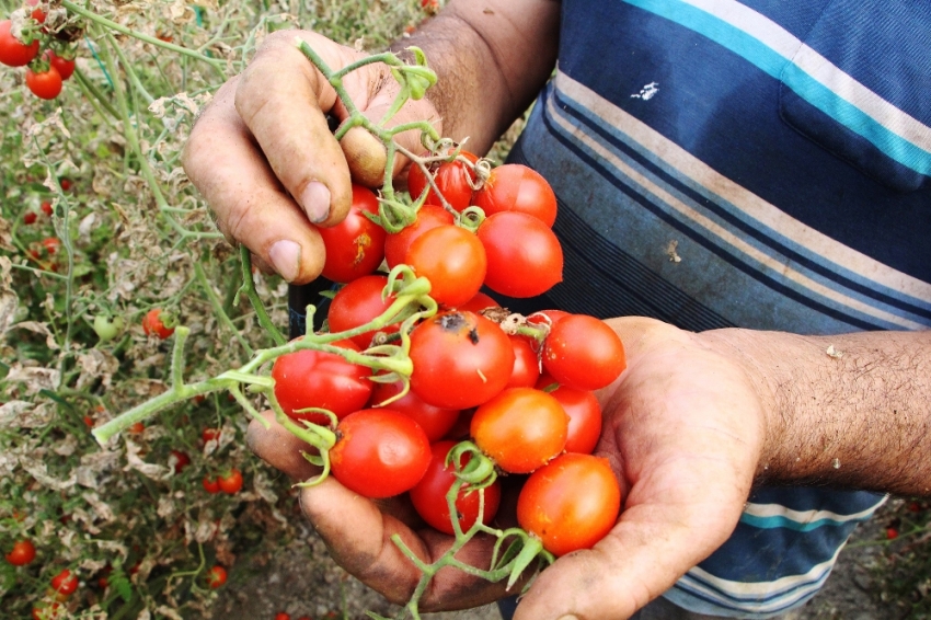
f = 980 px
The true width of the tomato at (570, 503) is 3.3 centimetres.
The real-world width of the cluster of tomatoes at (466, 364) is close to 13.4 centimetres.
